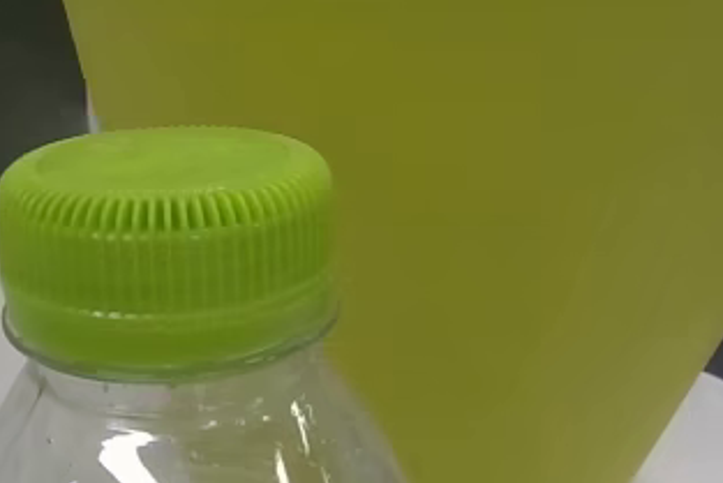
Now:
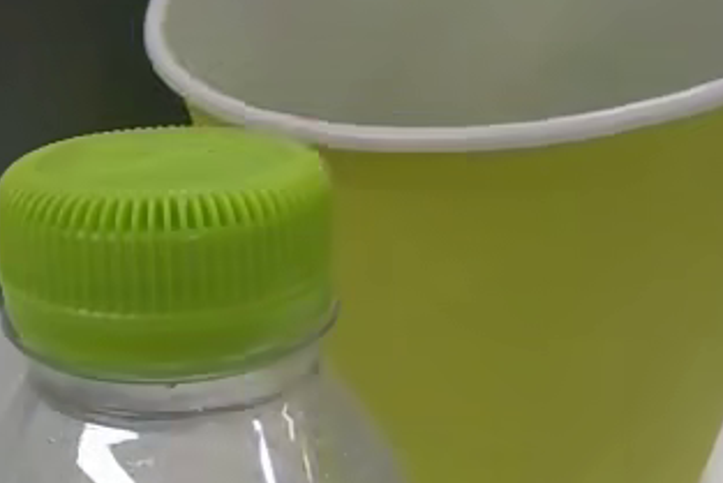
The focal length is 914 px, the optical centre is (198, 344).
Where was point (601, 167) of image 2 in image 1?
out of view
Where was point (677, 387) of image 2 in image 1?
[675, 321]
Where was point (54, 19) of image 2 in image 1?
out of view
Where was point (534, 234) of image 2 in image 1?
out of view
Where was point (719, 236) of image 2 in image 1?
out of view
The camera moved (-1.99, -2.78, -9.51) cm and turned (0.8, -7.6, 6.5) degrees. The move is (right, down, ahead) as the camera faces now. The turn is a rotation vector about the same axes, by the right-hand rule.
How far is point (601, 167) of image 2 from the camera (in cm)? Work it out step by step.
Match in image 1: out of view, so can't triangulate
Depth by eye ≈ 19.6 cm
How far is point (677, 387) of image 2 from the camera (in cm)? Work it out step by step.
Match in image 1: (675, 321)
Lens distortion: small
Corrected for the turn = (675, 321) rotated by (-0.8, 7.6, -6.5) degrees = (835, 267)
Parallax in x = 835 - 677 = 158 px
Pixels from centre = 835 - 198 = 637 px
Depth = (focal length · move right - pixels from centre · move ahead) / parallax = (914 · (-1.99) - 637 · (-9.51)) / 158 = (-1818.86 - (-6057.87)) / 158 = 4239.01 / 158 = 26.8 cm
